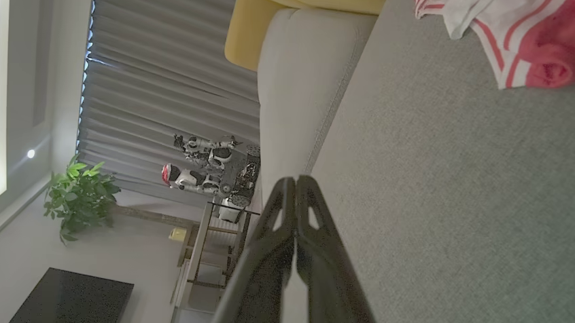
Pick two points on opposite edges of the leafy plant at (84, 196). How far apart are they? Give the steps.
Physical size: about 76.1 cm
Endpoints: (51, 219), (114, 177)
Apparent size = sqrt((114 - 51)^2 + (219 - 177)^2) = 76 px
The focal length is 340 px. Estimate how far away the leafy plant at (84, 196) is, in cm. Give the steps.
Distance from the camera = focal length * physical size / apparent size = 340 * 76.1 / 76 = 340.4 cm
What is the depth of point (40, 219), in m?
3.432
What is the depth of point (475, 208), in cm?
17.6
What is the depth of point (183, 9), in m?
3.490
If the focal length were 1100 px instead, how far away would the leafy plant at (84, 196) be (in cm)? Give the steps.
Distance from the camera = focal length * physical size / apparent size = 1100 * 76.1 / 76 = 1101.4 cm
